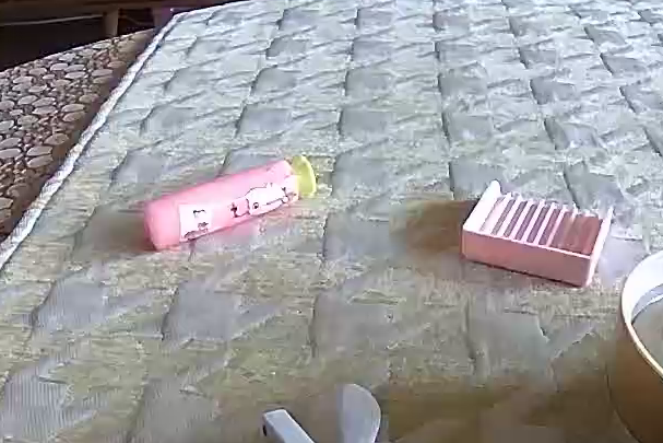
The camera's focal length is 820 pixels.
Prompt: which is deeper the pink tray or the quilted cloth at x=75, y=427
Response: the pink tray

Prompt: Tell me how far it is between the pink tray at x=519, y=234 and the quilted cloth at x=75, y=427.
Response: 144 mm

Prompt: For my lab report, what is the width of the pink tray?
Response: 43 mm

